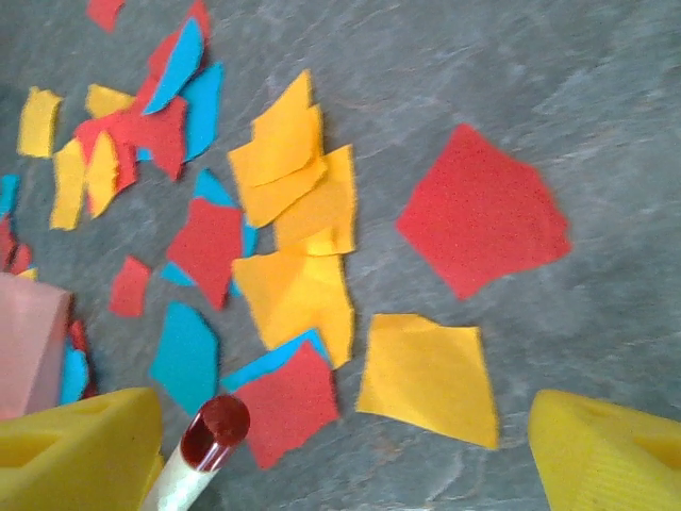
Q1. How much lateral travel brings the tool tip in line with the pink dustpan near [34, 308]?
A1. Probably 26.6 centimetres to the left.

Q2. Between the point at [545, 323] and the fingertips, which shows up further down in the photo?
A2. In the photo, the fingertips appear further down.

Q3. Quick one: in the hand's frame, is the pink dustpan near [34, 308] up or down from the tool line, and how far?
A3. It's 12.5 centimetres down in the gripper's frame.

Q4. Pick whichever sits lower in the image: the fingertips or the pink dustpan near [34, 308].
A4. In the image, the fingertips appear lower than the pink dustpan near [34, 308].

